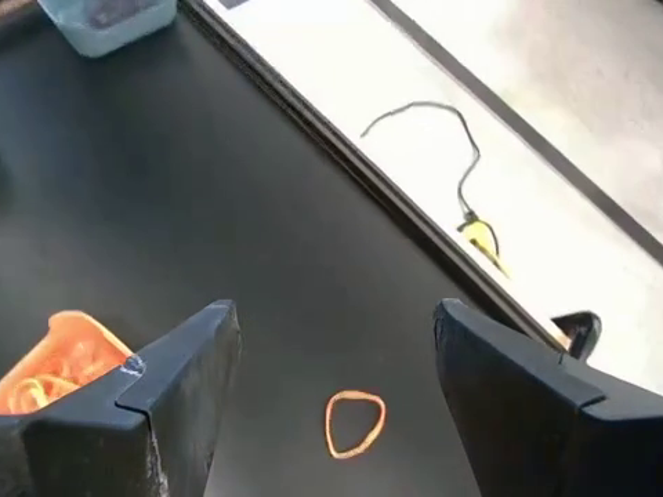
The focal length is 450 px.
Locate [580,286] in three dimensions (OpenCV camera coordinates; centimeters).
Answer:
(82.9, 12.6, 154.1)

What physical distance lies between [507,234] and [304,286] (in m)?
1.247

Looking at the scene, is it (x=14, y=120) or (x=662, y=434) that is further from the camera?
(x=14, y=120)

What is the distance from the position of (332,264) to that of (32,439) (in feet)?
1.526

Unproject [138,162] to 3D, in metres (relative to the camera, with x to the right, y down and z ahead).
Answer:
(-0.222, -0.099, 0.499)

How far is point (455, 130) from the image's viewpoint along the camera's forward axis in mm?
1670

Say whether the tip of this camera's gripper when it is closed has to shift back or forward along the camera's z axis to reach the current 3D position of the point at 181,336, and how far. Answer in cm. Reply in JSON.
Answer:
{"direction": "back", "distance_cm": 2.9}

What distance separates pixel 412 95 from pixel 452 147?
24.8 centimetres

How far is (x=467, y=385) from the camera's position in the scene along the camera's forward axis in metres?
0.089

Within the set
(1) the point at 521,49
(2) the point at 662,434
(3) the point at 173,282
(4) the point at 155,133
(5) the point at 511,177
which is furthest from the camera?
(1) the point at 521,49

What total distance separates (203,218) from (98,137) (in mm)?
161

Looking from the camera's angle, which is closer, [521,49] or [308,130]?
[308,130]

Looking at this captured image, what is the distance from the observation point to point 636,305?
1557 mm

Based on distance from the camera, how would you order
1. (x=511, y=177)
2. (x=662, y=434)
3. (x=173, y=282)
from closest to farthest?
1. (x=662, y=434)
2. (x=173, y=282)
3. (x=511, y=177)

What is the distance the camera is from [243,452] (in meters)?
0.419

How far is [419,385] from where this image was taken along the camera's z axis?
472 millimetres

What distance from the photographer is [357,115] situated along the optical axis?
160.9 cm

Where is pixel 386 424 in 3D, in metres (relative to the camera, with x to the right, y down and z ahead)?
(0.054, 0.176, 0.452)

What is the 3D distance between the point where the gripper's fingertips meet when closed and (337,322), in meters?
0.373

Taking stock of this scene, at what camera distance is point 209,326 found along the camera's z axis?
3.32 inches

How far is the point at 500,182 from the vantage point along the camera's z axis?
5.344ft

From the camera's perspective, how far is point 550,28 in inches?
76.83

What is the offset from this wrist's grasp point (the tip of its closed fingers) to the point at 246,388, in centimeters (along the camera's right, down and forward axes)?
(-8.8, 12.0, 32.9)

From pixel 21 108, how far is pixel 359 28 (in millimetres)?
1516

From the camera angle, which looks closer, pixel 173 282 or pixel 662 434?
pixel 662 434

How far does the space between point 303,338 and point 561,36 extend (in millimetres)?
2046

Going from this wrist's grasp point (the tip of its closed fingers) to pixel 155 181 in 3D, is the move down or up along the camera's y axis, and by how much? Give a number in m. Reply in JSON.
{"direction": "up", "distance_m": 0.095}
